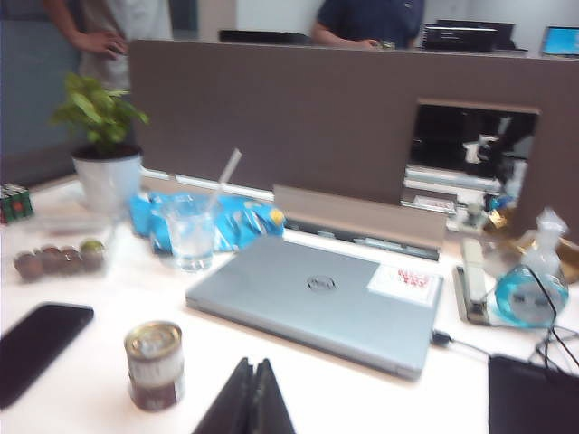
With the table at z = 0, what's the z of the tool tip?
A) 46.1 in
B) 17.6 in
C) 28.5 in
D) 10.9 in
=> D
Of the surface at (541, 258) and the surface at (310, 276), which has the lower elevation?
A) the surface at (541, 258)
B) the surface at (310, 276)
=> B
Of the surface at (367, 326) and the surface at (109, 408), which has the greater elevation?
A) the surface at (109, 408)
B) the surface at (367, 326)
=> B
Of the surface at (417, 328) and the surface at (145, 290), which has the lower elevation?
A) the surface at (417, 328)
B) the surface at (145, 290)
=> B
